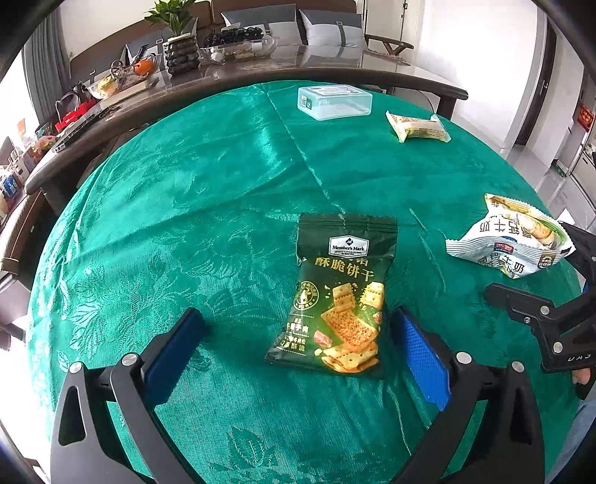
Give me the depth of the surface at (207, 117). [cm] Around 26.4 cm.
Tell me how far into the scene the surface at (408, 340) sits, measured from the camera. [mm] Maybe 87 mm.
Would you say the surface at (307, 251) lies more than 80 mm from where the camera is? Yes
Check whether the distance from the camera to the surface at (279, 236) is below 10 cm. No
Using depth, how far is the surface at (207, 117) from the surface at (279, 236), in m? I get 0.245 m.
